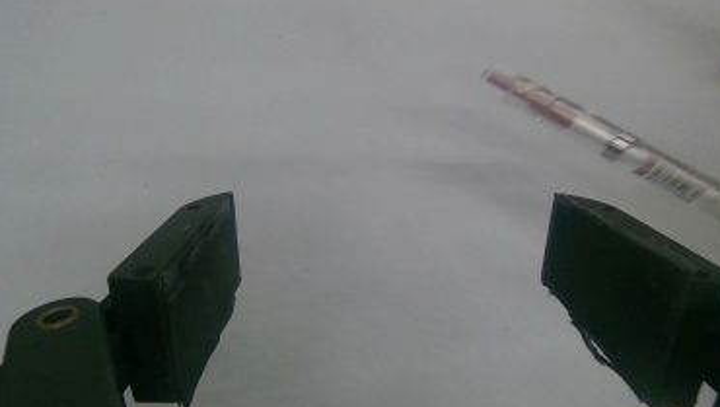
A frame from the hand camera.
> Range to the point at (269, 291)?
14.1 cm
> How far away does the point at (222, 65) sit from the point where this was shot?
20.1 cm
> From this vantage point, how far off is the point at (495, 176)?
19.7 cm
